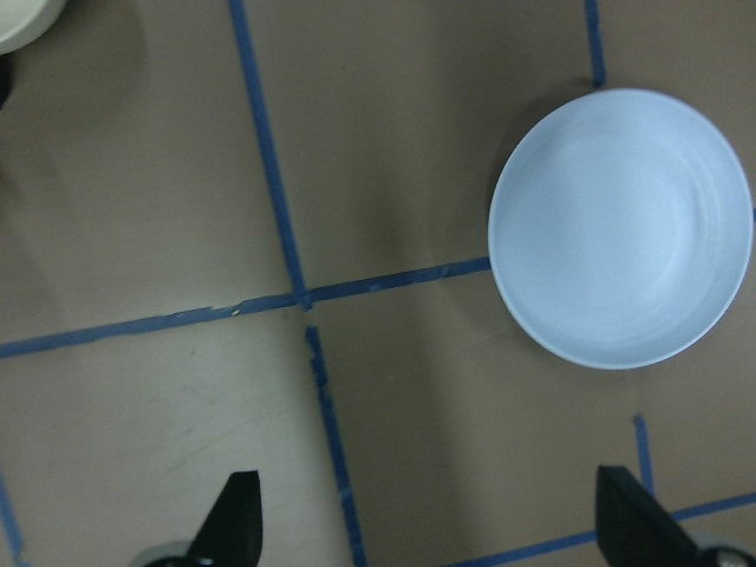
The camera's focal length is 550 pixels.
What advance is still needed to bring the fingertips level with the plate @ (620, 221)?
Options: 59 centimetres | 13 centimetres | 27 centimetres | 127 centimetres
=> 27 centimetres
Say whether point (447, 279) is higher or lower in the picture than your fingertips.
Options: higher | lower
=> higher
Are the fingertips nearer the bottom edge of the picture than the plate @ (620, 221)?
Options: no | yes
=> yes
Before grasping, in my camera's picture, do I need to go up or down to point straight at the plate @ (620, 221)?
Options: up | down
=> up
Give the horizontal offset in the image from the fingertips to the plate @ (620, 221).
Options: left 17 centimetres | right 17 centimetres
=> right 17 centimetres
